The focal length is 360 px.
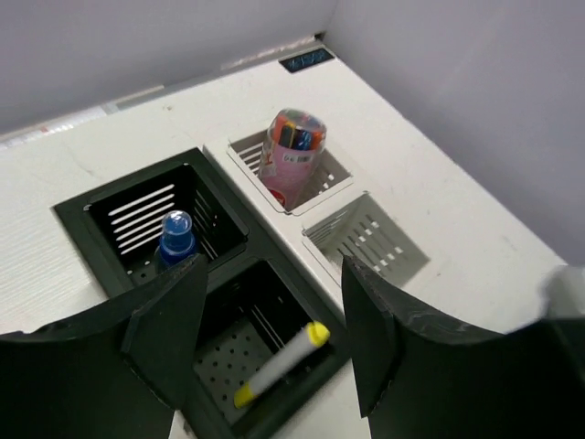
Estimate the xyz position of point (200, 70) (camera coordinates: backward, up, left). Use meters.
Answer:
(-0.534, 0.227, 0.127)

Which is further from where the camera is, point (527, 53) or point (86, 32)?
point (527, 53)

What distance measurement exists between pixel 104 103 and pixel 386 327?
0.489 m

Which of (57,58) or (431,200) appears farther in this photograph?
(431,200)

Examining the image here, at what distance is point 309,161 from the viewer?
292 mm

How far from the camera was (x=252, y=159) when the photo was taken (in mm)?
311

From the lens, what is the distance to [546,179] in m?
0.517

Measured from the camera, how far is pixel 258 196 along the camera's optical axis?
0.267m

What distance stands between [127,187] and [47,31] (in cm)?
23.6

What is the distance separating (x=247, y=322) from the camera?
328 millimetres

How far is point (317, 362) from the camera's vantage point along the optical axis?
22.0cm

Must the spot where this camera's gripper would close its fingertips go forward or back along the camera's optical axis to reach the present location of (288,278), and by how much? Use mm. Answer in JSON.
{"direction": "forward", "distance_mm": 90}

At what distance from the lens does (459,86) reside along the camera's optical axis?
21.51 inches

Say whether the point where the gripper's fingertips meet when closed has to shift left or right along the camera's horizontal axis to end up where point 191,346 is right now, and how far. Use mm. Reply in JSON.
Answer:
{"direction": "left", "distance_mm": 28}

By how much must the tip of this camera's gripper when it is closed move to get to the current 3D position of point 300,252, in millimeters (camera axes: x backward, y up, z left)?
(-102, -4, -16)

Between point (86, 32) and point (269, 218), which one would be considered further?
point (86, 32)

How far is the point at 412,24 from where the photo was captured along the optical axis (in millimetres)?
555

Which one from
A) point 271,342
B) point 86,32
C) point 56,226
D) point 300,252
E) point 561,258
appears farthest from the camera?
point 561,258

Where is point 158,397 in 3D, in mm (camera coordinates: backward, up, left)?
(-96, -47, 34)

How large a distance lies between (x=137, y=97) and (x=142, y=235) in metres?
0.265

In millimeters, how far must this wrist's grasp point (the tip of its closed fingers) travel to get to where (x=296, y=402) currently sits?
100

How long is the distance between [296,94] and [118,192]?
372 mm

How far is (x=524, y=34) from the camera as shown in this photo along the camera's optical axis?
18.10 inches

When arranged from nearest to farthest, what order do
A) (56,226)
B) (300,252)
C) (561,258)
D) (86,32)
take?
(300,252), (56,226), (86,32), (561,258)

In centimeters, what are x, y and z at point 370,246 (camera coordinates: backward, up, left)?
(-32.3, -2.1, -7.6)

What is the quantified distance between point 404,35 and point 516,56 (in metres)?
0.171

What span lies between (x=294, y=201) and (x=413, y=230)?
0.104 m
